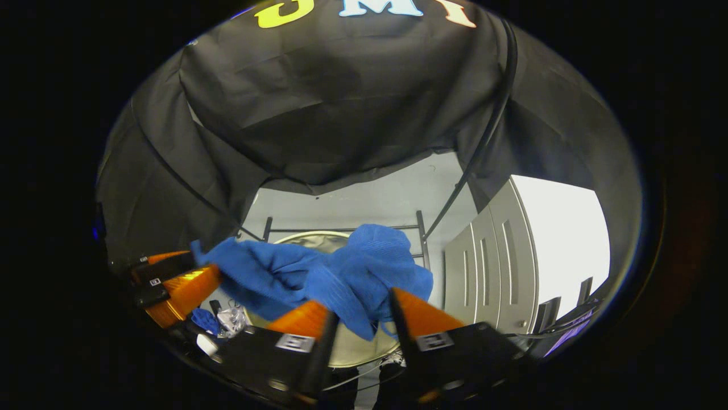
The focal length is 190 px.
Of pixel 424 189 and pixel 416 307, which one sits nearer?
pixel 416 307

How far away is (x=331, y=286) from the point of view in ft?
0.410

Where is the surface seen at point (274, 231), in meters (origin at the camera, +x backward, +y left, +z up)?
(-0.889, 0.492, -0.135)

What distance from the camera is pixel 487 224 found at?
17.04 inches

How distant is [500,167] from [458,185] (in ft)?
2.027

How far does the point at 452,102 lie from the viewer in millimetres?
683

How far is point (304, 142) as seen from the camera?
75.1cm

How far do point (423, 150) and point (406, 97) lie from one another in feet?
1.302

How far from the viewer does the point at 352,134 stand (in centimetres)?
76.0

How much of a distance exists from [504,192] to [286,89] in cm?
84.0

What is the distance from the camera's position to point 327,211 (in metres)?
0.980

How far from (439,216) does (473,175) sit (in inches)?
25.96

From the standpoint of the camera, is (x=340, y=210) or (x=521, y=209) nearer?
(x=521, y=209)

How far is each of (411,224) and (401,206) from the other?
0.404 feet

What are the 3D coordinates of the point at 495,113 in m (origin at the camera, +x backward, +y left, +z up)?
(-0.227, -0.243, 0.203)

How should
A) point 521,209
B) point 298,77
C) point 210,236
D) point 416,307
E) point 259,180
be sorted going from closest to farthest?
point 416,307
point 521,209
point 298,77
point 210,236
point 259,180

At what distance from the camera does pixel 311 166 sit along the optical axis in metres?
0.877

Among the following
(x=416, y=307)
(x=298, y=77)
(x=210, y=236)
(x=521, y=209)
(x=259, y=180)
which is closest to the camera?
(x=416, y=307)

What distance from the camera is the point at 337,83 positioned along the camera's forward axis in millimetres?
544

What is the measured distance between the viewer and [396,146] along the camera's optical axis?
0.879 metres

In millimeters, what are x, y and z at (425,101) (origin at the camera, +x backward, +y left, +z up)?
(-668, -274, 562)

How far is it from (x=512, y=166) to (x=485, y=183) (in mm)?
276

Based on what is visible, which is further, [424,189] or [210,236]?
[424,189]
